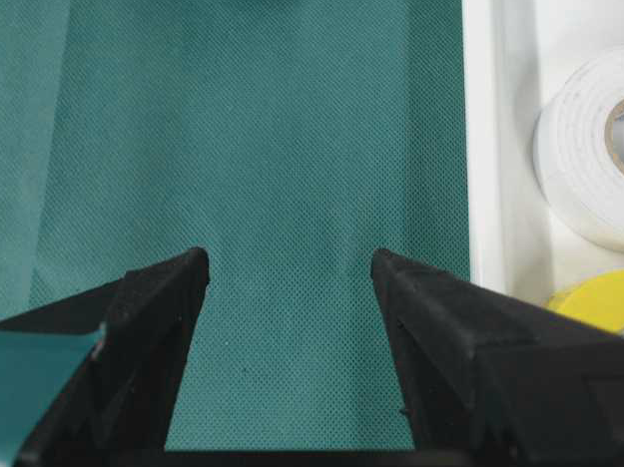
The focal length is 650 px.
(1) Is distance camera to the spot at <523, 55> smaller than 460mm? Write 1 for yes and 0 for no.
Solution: 1
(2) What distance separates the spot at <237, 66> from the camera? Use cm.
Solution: 25.6cm
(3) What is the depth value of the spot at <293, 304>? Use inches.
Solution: 9.2in
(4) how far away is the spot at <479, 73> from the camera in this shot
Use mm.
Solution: 215mm
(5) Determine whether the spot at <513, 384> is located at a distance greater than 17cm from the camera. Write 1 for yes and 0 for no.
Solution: 0
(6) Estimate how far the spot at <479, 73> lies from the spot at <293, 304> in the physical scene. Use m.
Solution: 0.102m
